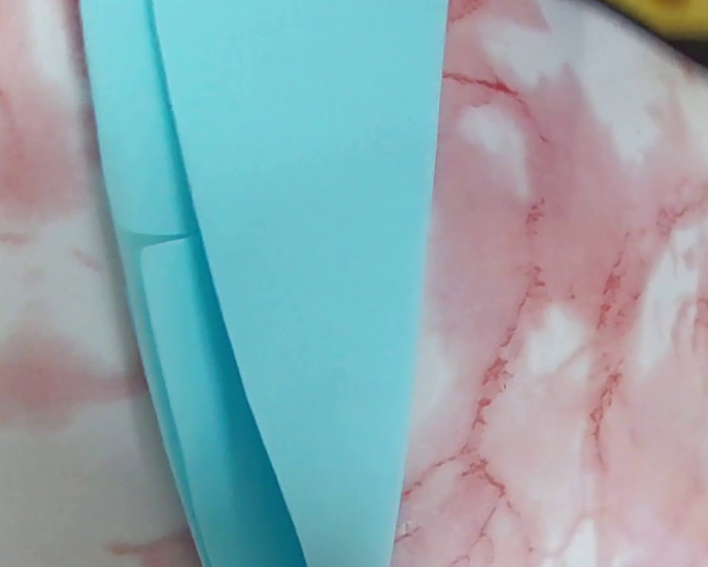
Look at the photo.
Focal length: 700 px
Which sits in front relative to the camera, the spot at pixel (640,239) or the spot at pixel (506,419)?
the spot at pixel (506,419)
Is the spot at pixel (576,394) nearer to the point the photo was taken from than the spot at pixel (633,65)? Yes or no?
yes
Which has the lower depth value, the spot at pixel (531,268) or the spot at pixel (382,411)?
the spot at pixel (382,411)
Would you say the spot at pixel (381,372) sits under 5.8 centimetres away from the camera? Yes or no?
no
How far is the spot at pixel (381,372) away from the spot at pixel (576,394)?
about 4.6 centimetres
